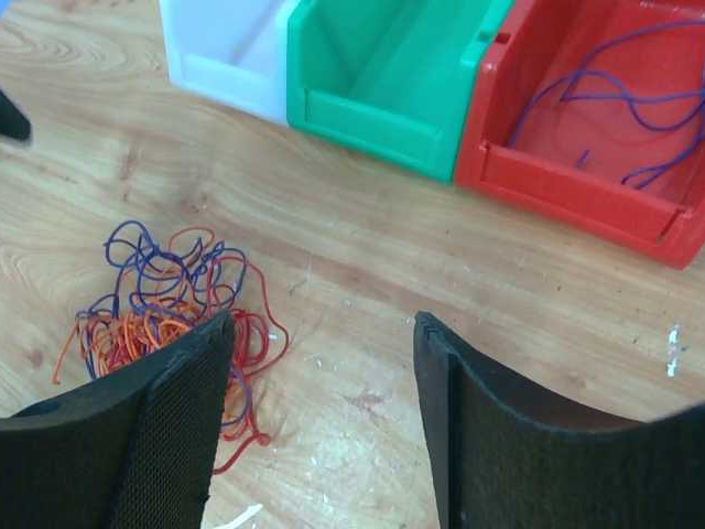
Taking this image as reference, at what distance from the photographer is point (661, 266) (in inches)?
9.80

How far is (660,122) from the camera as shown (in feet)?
0.886

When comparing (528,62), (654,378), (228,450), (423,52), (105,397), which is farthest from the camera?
(423,52)

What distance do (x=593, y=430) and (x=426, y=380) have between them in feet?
0.265

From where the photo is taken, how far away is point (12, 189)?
43.3cm

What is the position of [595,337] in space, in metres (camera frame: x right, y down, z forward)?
(0.126, 0.038, 0.247)

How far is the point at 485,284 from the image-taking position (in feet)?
0.896

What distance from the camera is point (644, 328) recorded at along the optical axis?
0.793 ft

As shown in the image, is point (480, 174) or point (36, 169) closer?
point (480, 174)

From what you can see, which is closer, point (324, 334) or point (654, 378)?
point (654, 378)

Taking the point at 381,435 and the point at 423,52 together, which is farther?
the point at 423,52

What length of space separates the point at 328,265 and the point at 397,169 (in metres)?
0.078

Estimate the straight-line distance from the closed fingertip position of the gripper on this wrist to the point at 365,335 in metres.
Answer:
0.139

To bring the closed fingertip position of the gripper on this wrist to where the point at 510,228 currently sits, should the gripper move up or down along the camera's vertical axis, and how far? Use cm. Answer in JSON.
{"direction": "up", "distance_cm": 4.0}

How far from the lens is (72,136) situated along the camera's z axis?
432 mm

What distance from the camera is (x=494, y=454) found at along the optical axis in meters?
0.071

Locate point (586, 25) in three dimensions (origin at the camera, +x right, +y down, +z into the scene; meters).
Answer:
(0.150, -0.153, 0.303)

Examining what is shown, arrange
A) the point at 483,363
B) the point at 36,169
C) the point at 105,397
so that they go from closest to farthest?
1. the point at 105,397
2. the point at 483,363
3. the point at 36,169

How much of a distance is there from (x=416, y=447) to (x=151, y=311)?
0.187m

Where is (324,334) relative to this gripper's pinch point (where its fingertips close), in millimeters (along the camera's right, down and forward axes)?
(-9, 25, 144)

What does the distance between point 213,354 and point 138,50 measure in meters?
0.430

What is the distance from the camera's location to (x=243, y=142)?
0.364 metres

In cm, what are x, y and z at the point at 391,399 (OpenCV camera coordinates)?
(2.2, 7.6, 26.8)

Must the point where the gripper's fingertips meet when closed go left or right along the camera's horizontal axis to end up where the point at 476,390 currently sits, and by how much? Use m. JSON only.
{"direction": "right", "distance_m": 0.031}

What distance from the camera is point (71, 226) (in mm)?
392

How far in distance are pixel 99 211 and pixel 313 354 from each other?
0.232 meters

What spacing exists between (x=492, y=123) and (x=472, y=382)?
0.646ft
